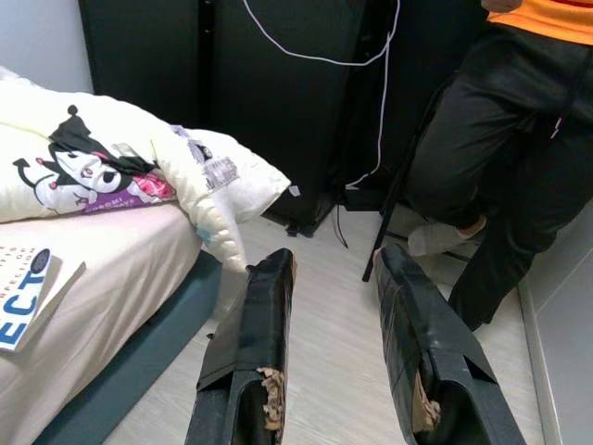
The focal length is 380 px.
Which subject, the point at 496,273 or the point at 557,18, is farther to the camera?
the point at 496,273

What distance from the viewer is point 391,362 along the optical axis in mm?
83

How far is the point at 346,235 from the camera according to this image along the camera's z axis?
4.498 ft

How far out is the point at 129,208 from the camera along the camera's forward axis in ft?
2.126

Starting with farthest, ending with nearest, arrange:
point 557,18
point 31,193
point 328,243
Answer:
point 328,243, point 557,18, point 31,193

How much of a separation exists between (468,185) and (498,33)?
0.285m

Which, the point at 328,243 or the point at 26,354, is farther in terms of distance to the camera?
the point at 328,243

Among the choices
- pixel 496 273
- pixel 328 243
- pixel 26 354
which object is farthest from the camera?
pixel 328 243

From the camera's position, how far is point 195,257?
0.778 m

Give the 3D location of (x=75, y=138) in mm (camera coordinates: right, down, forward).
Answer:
(-350, -124, 593)

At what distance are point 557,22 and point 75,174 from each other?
0.831m

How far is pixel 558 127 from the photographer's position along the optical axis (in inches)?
26.63

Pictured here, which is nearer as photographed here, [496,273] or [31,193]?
[31,193]

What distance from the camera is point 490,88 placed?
68.3 cm

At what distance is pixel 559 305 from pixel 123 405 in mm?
1065

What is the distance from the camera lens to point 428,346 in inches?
2.61

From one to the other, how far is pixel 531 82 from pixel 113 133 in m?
0.728

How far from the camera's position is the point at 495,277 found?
826 millimetres

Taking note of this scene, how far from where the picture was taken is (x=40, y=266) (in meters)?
0.461

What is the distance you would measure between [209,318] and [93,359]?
45.2 centimetres

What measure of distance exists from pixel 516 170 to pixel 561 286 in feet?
1.508

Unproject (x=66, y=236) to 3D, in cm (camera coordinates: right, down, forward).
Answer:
(-34.2, 2.9, 55.4)

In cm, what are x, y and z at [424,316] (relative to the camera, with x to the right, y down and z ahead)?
(2.4, 1.9, 7.2)
